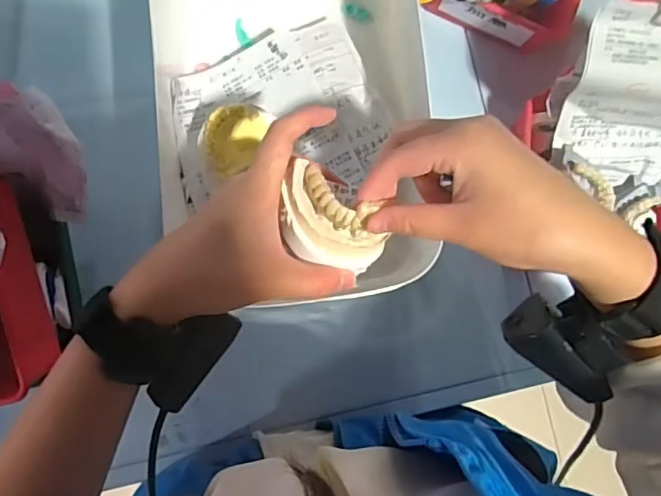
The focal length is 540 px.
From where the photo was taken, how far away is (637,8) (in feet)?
1.444

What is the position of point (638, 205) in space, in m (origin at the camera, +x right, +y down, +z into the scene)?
(0.299, -0.041, 0.538)

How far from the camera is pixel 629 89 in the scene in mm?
457

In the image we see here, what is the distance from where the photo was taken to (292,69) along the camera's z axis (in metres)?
0.481

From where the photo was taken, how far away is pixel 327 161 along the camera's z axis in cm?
47.8

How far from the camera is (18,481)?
282 mm

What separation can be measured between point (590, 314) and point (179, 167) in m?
0.322

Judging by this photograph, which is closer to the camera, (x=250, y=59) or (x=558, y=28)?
(x=250, y=59)

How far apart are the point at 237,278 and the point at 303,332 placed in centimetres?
26.2

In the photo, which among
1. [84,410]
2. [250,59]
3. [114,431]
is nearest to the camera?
[84,410]

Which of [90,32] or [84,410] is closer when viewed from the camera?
[84,410]

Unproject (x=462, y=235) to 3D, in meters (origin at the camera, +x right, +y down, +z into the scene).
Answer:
(0.071, -0.007, 0.296)

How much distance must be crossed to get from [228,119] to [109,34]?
0.235 meters

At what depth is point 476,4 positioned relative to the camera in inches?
22.25

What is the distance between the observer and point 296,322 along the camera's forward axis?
0.555 m

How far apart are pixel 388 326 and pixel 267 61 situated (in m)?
0.285

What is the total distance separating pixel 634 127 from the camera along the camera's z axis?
0.523 meters

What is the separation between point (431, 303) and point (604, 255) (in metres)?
0.301

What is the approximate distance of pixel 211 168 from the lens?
431 millimetres

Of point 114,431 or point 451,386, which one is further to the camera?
point 451,386

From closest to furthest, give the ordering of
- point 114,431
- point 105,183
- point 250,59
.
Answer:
point 114,431 → point 250,59 → point 105,183

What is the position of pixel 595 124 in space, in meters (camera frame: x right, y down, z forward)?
(0.253, -0.117, 0.527)

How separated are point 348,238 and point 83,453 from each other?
18.9cm
